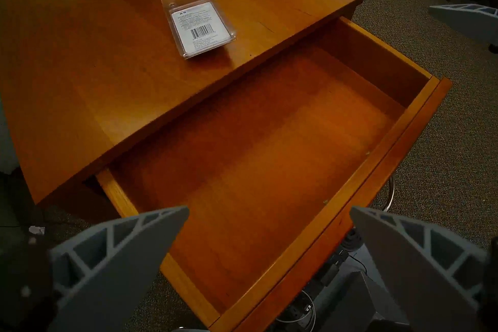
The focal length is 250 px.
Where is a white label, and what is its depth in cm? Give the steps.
Location: (200, 27)
Edges: (179, 35), (221, 20)
Span in pixels = √((221 − 179)² + (35 − 20)²) = 45 px
Actual span ≈ 5.7 cm
Depth = focal length × actual span / span in pixels = 250 × 5.7 / 45 = 31.7 cm
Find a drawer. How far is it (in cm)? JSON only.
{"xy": [268, 163], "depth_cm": 35.2}
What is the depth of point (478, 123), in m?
1.123
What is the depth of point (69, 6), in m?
0.344
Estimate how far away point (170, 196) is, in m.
0.315
